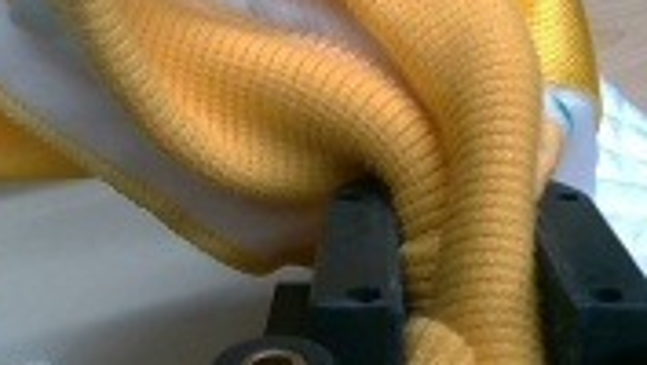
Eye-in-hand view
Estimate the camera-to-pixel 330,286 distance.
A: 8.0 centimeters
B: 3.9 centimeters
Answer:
A
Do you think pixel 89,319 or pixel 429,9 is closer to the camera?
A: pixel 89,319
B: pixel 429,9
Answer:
B
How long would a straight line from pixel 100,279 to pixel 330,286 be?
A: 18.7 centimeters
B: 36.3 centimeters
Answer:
A
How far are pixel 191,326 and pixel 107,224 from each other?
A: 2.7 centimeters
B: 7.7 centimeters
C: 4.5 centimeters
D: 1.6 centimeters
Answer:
C
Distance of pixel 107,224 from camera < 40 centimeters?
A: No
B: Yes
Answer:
B
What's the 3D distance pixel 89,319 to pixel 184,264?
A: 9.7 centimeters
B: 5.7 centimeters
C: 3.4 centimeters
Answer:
C
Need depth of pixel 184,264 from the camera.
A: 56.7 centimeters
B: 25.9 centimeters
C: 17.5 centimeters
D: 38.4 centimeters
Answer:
B
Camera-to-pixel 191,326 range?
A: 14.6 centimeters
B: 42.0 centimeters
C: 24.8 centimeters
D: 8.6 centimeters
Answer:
C
